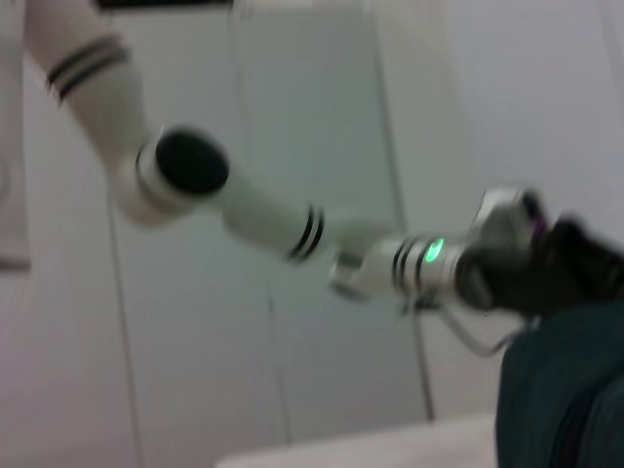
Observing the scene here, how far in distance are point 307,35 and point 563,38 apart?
778 millimetres

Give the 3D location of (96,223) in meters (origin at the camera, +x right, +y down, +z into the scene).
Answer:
(-0.549, -0.030, 1.465)

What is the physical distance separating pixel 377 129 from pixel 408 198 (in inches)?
7.91

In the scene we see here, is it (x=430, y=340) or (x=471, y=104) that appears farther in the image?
(x=430, y=340)

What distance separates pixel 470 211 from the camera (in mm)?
1140

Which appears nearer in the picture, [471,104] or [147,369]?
[471,104]

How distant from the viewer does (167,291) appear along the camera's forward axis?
1.474 metres

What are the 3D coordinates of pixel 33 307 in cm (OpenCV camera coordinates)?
(-69.6, 17.5, 145.7)

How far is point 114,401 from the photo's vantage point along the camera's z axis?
4.805ft

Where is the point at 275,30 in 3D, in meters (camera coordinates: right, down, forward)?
(-0.108, -0.516, 1.489)

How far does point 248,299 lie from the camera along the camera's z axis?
1.482m

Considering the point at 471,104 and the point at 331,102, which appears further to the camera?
the point at 331,102

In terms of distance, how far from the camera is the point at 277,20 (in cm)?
149.2

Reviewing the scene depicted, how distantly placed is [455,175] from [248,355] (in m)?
0.688

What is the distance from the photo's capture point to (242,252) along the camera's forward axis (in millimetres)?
1481

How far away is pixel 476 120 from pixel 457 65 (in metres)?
0.119

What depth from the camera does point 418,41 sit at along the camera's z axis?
1.253 m

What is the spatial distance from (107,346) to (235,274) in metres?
0.358

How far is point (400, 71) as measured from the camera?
135.9 centimetres

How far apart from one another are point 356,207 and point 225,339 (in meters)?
0.467

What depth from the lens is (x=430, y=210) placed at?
4.273 feet
